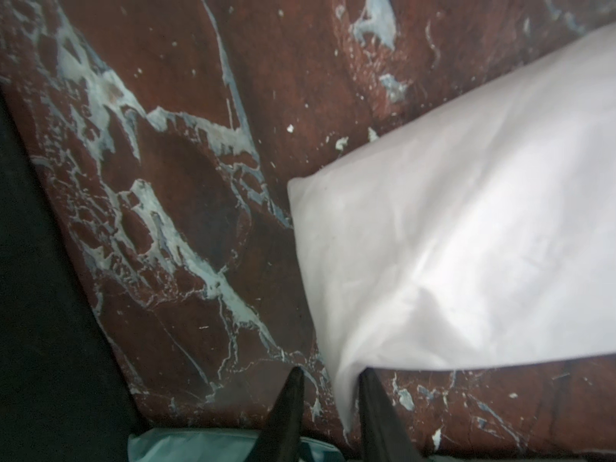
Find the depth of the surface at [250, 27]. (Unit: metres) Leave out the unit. 0.098
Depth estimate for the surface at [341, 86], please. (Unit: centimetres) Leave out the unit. 9.3
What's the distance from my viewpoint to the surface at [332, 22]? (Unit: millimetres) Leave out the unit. 87
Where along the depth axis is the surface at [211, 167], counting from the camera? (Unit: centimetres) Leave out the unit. 12.5
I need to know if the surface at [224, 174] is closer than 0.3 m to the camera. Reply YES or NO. YES.
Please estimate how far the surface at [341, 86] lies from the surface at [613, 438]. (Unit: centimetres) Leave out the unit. 17.3
